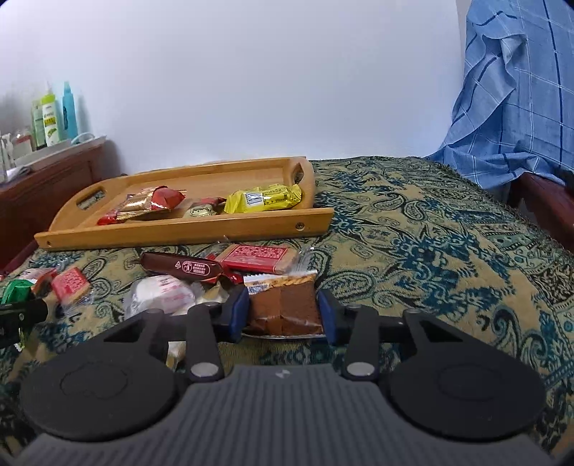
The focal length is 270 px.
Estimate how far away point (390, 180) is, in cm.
41.9
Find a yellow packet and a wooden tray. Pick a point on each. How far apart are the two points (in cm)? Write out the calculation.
Yellow packet: at (276, 196), depth ≈ 27.2 cm
Wooden tray: at (66, 232), depth ≈ 24.2 cm
Difference in the image plane ≈ 25.4 cm
Depth difference = 27.2 − 24.2 = 3.0 cm
Total distance = √(difference in the image plane² + depth difference²) = √(25.4² + 3.0²) = 25.6 cm
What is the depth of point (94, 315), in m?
0.17
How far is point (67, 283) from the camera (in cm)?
18.9
